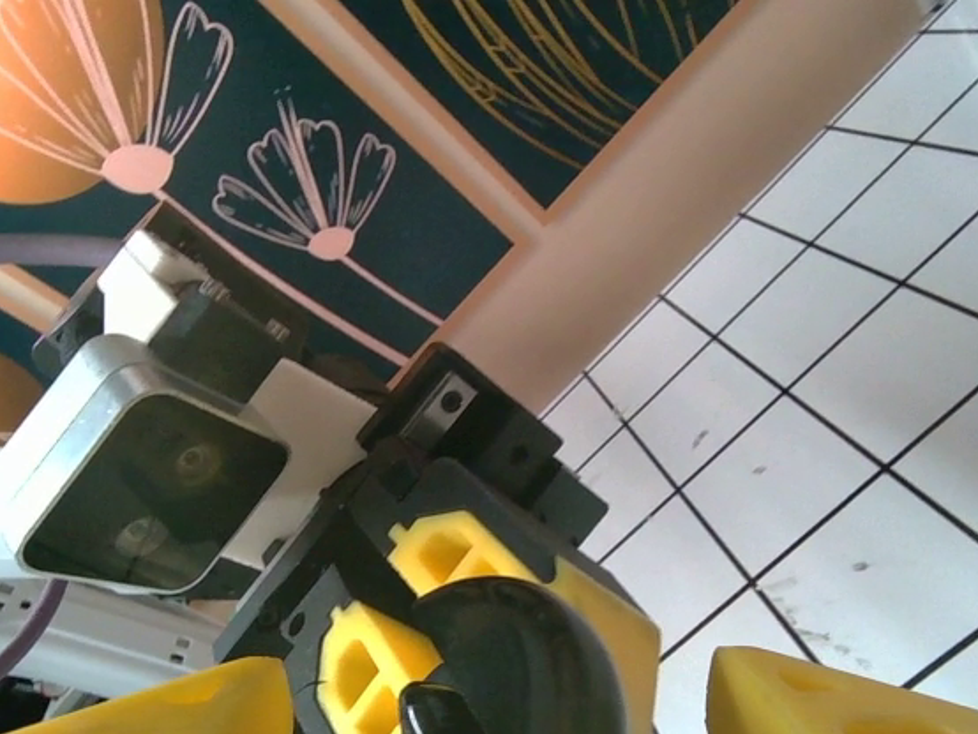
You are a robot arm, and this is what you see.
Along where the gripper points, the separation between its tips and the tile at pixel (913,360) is 0.327m.
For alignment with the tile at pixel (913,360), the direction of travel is right.
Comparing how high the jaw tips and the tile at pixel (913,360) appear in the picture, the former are lower.
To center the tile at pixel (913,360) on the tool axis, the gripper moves 0.260m right and 0.077m down.
